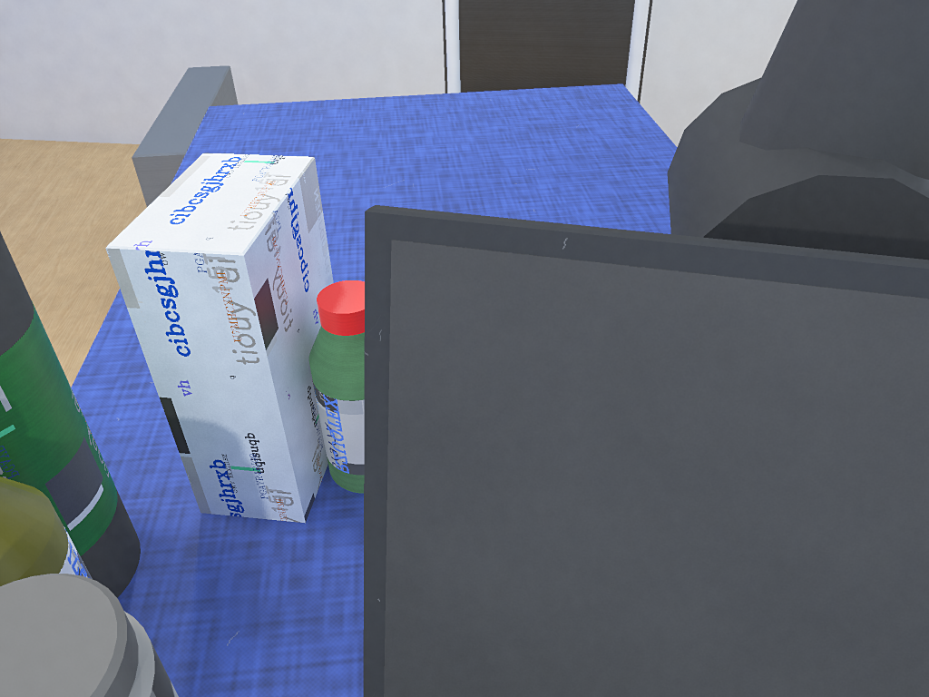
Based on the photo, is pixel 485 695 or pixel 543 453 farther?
pixel 485 695

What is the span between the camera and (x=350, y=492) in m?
0.42

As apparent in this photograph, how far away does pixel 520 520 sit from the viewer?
0.831 ft

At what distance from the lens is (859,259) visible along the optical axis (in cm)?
20.0

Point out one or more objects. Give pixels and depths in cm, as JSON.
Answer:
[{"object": "box", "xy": [234, 327], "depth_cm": 32.1}]

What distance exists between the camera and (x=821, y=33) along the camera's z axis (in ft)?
0.81

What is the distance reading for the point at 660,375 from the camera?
0.734 ft

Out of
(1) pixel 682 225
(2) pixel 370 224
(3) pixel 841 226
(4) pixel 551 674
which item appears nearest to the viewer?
(2) pixel 370 224

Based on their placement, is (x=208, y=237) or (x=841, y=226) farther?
(x=208, y=237)

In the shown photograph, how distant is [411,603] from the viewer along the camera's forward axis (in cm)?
27.8

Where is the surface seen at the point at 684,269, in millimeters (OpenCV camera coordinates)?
(63, -23, 212)

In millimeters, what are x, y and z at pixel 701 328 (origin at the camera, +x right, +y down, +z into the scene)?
(69, -6, 216)

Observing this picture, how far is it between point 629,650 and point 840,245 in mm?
159

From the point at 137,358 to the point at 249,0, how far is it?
7.984 feet

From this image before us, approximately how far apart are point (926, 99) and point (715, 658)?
0.648 feet

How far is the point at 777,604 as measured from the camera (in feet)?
0.79

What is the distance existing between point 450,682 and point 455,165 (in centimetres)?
58.0

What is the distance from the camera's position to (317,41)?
2.61 m
